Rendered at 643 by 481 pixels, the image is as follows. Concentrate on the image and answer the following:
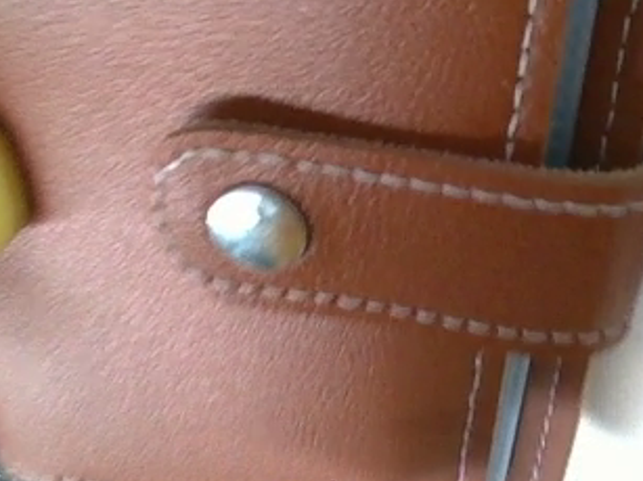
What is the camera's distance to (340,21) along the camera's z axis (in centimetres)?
7.4

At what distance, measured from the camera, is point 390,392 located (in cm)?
9.5

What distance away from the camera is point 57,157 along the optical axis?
0.305 feet

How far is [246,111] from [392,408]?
1.52 inches

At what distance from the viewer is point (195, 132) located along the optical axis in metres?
0.08

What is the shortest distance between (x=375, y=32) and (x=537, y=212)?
0.02 m

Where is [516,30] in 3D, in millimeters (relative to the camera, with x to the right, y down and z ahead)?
(17, -18, 69)

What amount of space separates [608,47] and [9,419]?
9.4cm

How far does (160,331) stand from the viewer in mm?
102

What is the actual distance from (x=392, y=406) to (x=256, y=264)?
0.03 meters

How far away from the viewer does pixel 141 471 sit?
11.7cm

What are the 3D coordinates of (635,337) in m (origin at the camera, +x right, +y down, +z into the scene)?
(0.043, 0.013, 0.108)

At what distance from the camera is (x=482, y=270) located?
0.08m

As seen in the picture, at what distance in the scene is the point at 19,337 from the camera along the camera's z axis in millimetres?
111

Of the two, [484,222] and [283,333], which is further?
[283,333]

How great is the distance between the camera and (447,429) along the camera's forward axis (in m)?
0.10

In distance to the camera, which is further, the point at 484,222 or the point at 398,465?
the point at 398,465

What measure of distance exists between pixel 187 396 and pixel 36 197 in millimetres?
30

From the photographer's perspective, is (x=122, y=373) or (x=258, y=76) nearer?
(x=258, y=76)

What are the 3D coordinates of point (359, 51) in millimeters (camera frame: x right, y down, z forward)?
(4, -17, 75)
